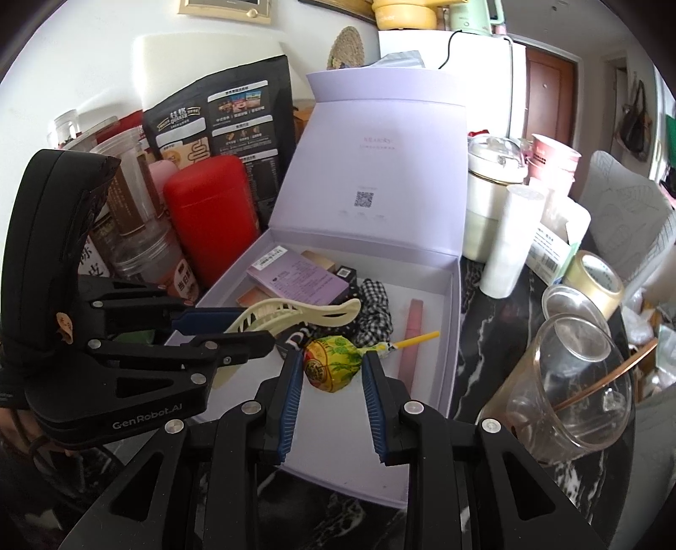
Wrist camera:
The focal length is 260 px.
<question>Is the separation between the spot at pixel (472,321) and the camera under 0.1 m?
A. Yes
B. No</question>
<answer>B</answer>
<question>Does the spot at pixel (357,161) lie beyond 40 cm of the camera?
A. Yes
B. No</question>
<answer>B</answer>
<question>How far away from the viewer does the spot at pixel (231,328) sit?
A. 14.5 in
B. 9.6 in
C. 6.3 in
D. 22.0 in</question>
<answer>C</answer>
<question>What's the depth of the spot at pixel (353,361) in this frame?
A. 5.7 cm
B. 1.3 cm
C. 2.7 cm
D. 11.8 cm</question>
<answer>D</answer>
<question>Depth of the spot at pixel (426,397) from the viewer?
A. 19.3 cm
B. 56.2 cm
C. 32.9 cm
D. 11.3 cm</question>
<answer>A</answer>
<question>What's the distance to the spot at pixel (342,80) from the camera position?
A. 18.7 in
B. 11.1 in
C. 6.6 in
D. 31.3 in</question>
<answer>B</answer>
